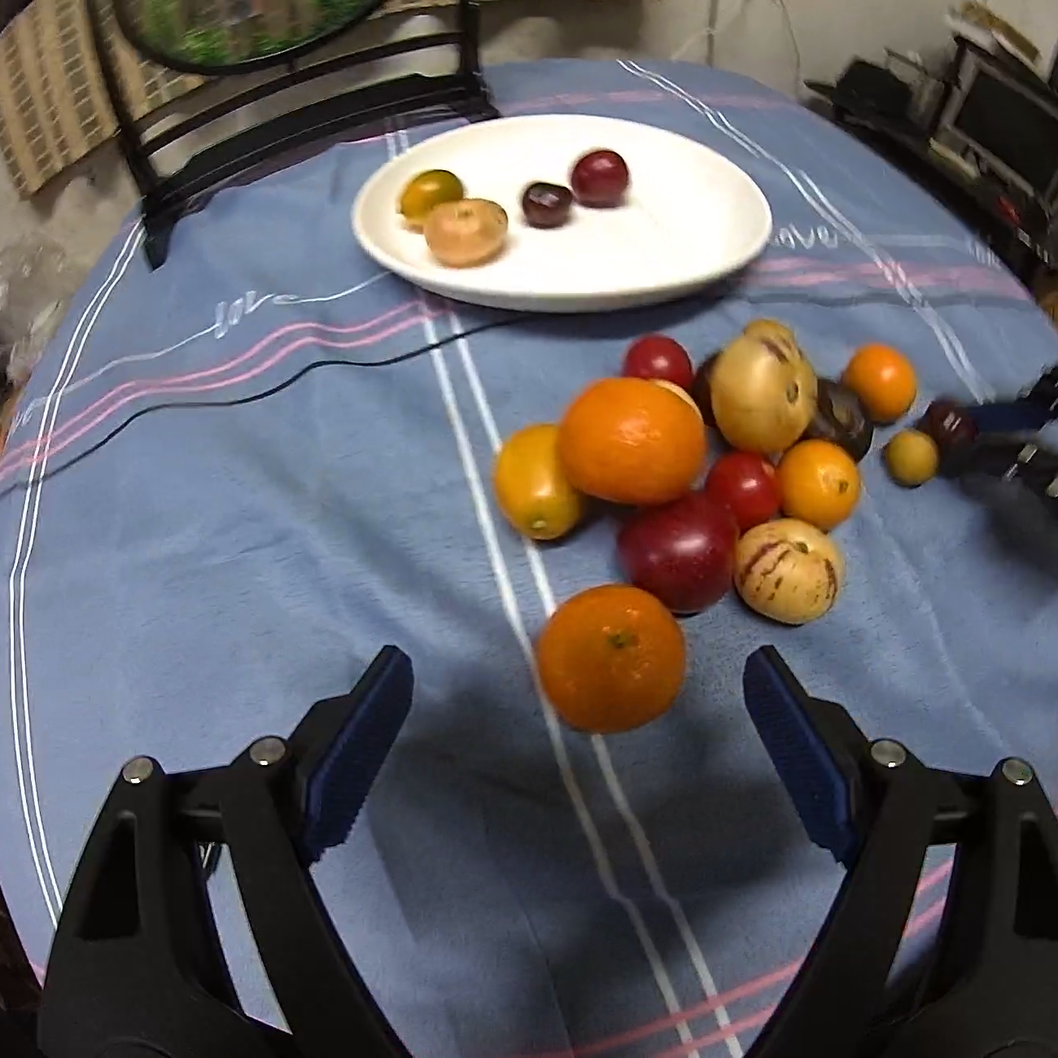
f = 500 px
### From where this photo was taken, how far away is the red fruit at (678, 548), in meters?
Around 0.152 m.

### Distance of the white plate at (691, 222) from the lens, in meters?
That's 0.281 m.

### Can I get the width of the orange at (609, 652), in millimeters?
Looks like 43 mm.

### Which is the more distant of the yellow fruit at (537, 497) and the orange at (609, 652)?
The yellow fruit is farther.

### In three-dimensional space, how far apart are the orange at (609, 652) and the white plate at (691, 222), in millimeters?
It's about 280 mm.

